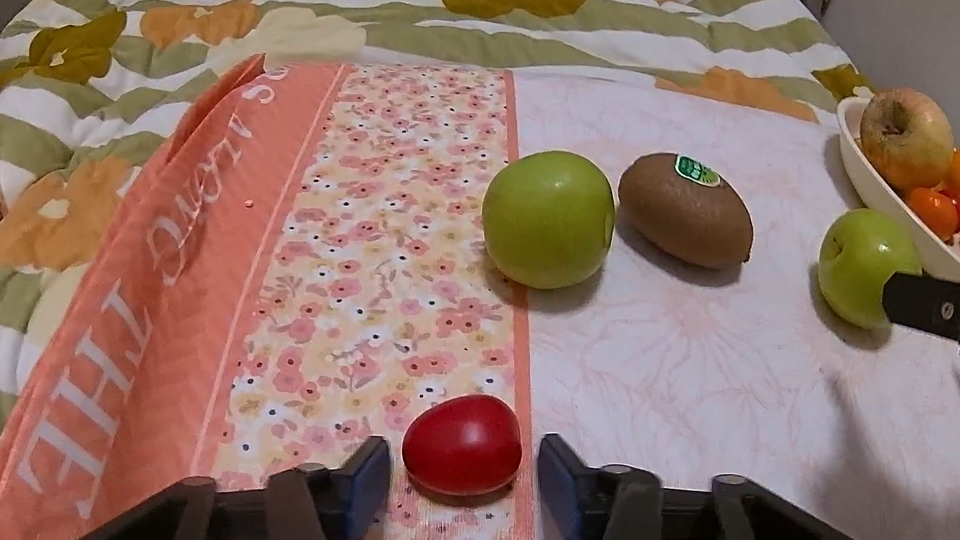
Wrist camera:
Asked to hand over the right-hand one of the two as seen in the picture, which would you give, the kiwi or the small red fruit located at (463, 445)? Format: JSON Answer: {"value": "the kiwi"}
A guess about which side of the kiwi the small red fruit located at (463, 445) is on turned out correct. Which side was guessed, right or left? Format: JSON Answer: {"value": "left"}
